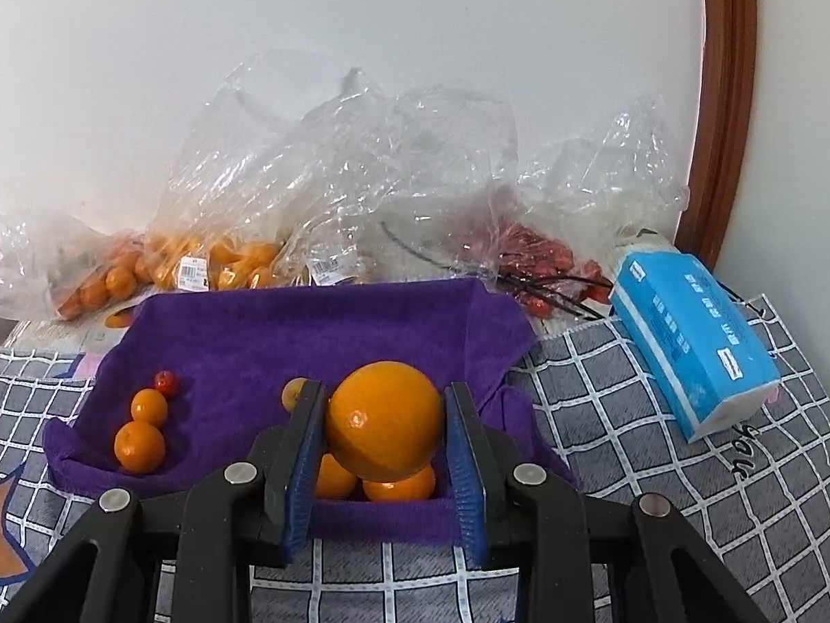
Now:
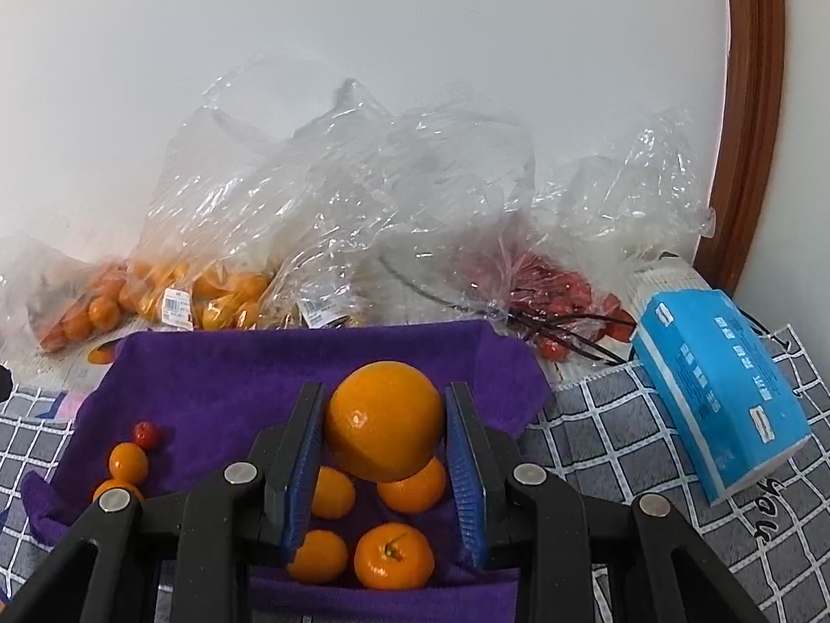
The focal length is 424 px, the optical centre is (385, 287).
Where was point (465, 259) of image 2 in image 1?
[459, 222]
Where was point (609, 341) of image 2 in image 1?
[590, 302]
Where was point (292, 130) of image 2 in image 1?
[302, 113]
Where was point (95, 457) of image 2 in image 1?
[115, 406]
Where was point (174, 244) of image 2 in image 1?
[190, 217]
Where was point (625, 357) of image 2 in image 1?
[605, 314]
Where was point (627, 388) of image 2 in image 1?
[606, 338]
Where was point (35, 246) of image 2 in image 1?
[58, 217]
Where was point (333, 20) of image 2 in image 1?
[341, 15]
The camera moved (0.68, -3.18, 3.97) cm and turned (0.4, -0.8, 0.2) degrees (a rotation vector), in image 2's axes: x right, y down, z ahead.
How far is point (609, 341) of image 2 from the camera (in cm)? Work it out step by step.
In image 1: (590, 302)
Lens distortion: too large to triangulate
Estimated depth ~ 32.2 cm
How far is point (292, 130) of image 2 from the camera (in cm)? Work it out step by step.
In image 1: (302, 113)
Lens distortion: too large to triangulate
Estimated depth ~ 39.4 cm
